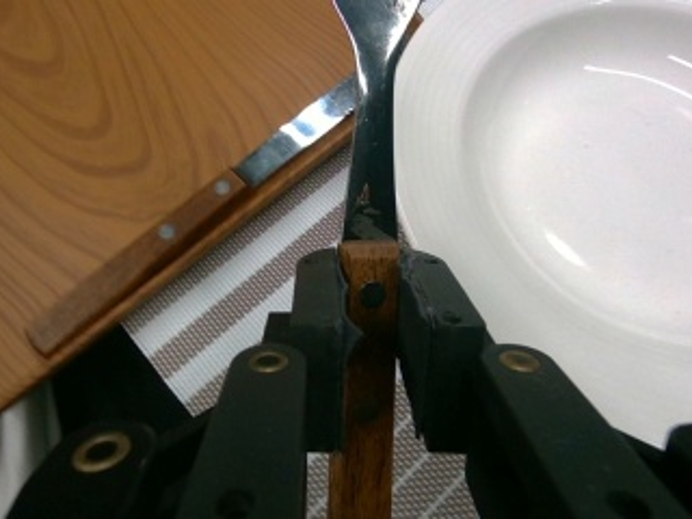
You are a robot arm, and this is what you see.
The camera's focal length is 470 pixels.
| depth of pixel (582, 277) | 184 mm |
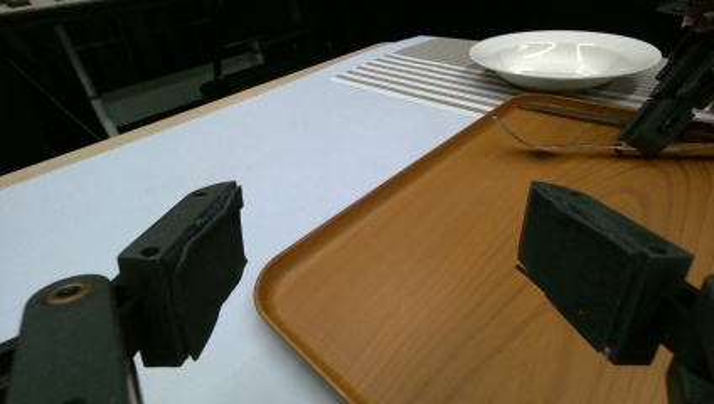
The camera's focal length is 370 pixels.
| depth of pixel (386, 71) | 561 mm |
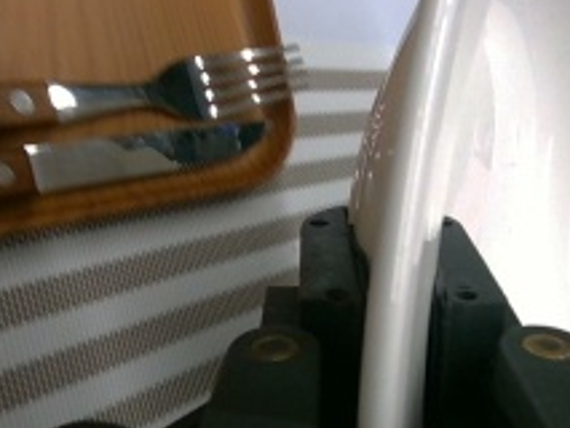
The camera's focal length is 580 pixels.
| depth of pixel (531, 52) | 160 mm |
